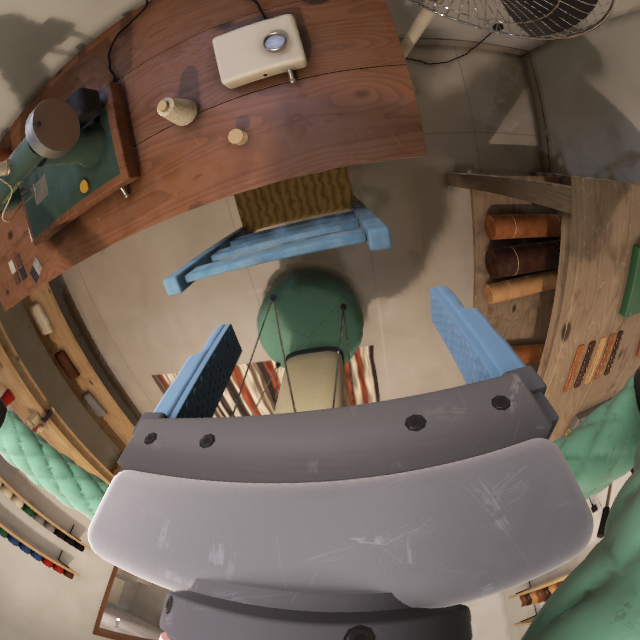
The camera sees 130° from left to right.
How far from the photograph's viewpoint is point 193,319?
1.56 metres

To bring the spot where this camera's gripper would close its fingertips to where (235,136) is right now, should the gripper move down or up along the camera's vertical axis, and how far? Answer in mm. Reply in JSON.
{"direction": "up", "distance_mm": 338}

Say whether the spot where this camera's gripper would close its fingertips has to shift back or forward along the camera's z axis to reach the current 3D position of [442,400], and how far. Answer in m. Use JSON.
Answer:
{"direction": "back", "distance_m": 0.094}

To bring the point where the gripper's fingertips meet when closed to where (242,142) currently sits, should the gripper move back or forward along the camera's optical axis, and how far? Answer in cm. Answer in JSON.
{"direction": "forward", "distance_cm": 30.6}

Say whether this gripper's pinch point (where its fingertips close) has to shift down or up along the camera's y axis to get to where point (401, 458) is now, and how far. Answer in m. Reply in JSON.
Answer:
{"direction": "down", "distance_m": 0.026}

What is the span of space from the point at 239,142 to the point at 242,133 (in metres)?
0.02

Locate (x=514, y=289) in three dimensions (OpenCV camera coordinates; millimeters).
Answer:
(845, -132, 1017)

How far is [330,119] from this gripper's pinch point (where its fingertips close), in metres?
0.47

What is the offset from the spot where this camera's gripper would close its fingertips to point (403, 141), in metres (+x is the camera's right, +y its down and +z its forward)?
(0.154, -0.343, 0.296)

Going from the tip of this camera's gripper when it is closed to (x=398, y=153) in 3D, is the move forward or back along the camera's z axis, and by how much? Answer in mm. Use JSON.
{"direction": "forward", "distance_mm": 309}

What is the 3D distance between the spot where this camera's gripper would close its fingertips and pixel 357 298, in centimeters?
126.9

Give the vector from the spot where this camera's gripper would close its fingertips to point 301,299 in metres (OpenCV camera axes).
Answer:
(-0.086, -0.090, 1.071)

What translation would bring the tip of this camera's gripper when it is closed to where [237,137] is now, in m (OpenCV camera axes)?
(-0.157, -0.336, 0.274)

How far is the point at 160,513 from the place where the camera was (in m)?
0.04

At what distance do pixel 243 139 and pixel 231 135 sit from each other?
0.116 feet

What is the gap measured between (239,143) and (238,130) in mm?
40

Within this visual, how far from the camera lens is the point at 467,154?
104.5cm

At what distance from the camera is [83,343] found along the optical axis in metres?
1.73

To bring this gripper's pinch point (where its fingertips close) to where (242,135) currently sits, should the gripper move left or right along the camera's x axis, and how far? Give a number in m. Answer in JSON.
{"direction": "left", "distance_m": 0.147}

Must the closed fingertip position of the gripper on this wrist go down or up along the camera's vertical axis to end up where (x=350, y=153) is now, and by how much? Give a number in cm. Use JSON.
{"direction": "up", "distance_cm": 31.7}
